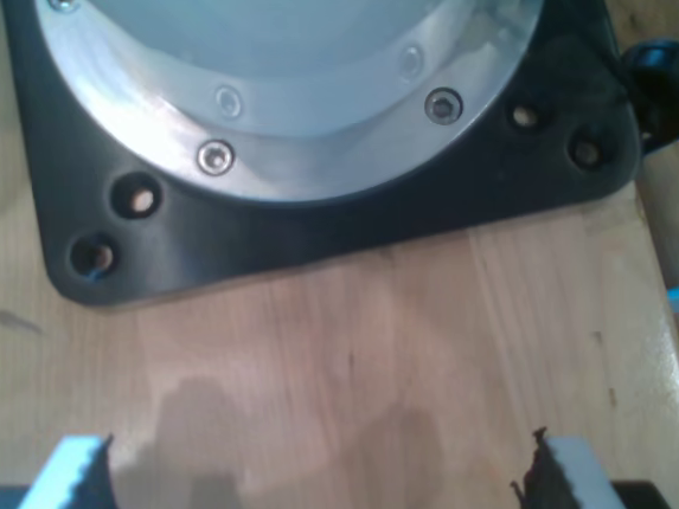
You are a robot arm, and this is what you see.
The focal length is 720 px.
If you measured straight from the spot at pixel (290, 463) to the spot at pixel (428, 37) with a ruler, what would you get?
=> 10.5 centimeters
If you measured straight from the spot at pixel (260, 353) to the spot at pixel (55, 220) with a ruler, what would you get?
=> 5.8 centimeters
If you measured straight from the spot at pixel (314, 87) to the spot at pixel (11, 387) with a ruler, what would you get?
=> 11.4 centimeters
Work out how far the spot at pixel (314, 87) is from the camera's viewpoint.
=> 11.3 centimeters
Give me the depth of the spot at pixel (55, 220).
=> 17.3 centimeters
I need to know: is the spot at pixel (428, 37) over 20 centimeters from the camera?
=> Nope
